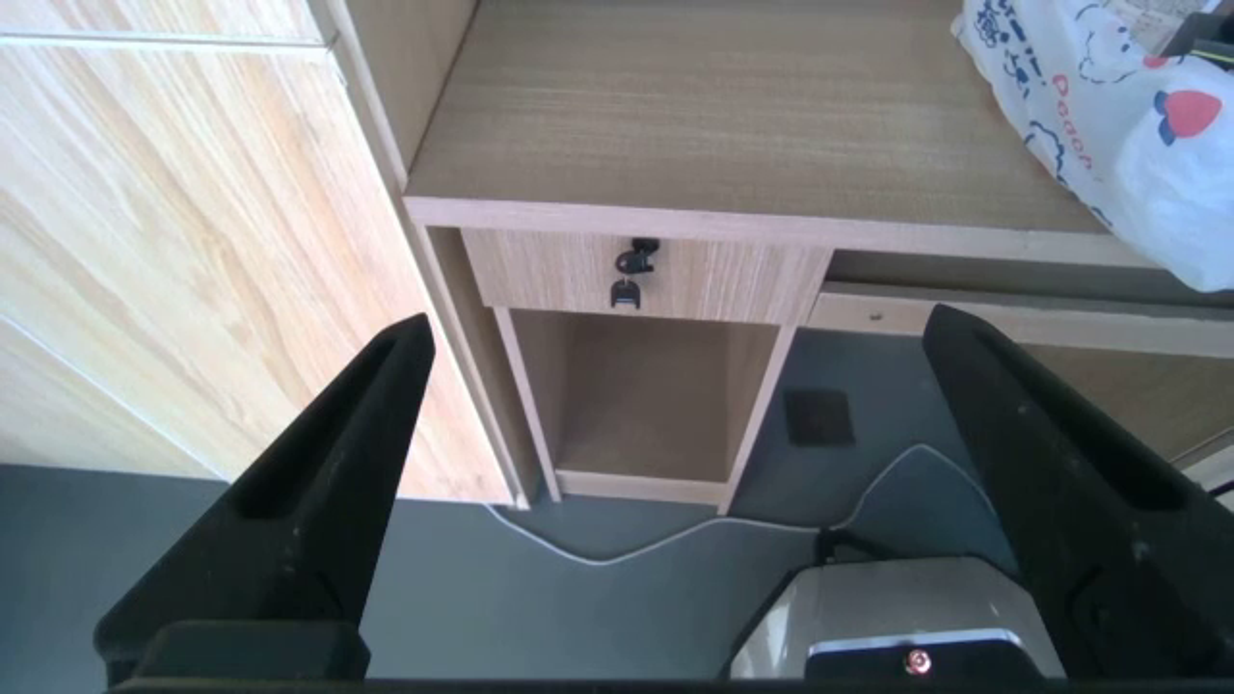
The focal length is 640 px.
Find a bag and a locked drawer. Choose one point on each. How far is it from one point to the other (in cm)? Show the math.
Bag: at (1121, 114), depth ≈ 36.0 cm
Locked drawer: at (735, 282), depth ≈ 50.9 cm
Gap across the image ≈ 20.9 cm
Depth gap = 50.9 - 36.0 = 14.9 cm
Total distance = sqrt(gap across the image^2 + depth gap^2) = sqrt(20.9^2 + 14.9^2) = 25.7 cm
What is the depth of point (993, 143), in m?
0.47
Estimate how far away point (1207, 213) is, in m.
0.35
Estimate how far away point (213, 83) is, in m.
0.38
